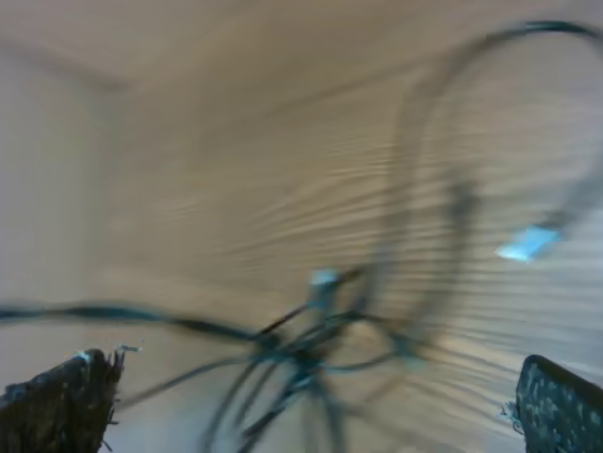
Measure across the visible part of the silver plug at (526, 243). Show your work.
Physical size ~ 2.9 cm
Endpoints: (508, 258), (547, 229)
Apparent size = sqrt((547 - 508)**2 + (258 - 229)**2) = 49 px
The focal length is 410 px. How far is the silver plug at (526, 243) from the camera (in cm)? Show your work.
Distance = focal length * physical size / apparent size = 410 * 2.9 / 49 = 24.3 cm
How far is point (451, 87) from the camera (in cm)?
30.3
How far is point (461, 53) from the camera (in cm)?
30.0
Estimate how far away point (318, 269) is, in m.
0.384
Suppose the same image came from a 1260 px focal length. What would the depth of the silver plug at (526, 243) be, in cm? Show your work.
Distance = focal length * physical size / apparent size = 1260 * 2.9 / 49 = 74.6 cm
